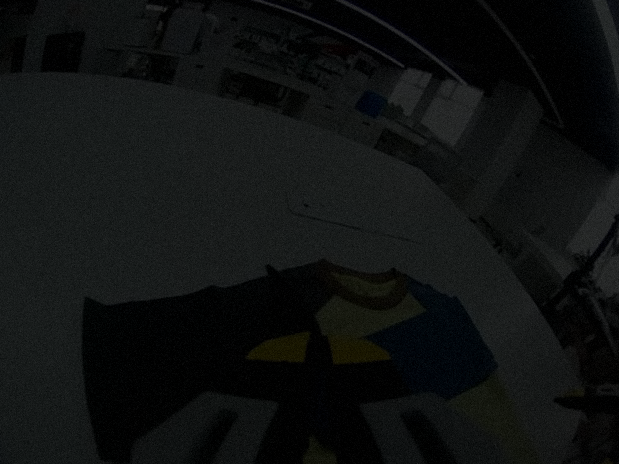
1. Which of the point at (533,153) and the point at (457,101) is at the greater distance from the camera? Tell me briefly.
Farther: the point at (457,101)
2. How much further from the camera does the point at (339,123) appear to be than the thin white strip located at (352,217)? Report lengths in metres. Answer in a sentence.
The point at (339,123) is 1.81 metres farther back.
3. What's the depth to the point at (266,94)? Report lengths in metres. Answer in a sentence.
The point at (266,94) sits about 2.85 metres away.
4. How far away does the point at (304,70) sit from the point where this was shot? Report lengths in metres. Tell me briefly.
Approximately 5.02 metres.
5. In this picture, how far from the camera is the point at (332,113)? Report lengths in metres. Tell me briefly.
About 2.19 metres from the camera.
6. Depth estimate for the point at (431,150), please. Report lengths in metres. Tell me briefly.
Roughly 2.48 metres.
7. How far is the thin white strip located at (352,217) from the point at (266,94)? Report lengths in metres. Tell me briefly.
~2.97 metres
